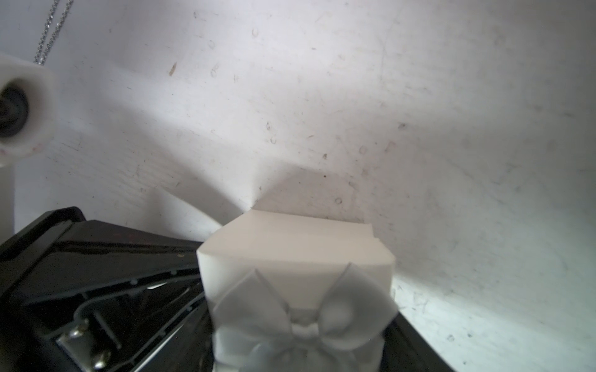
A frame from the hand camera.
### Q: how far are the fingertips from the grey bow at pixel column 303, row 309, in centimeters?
The grey bow at pixel column 303, row 309 is 2.3 cm away.

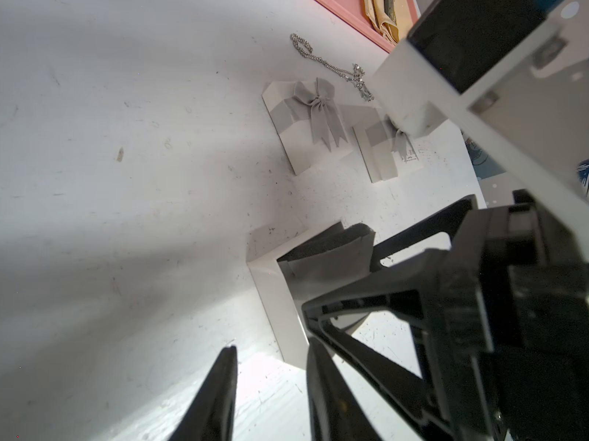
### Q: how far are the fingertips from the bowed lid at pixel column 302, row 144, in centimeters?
The bowed lid at pixel column 302, row 144 is 15.7 cm away.

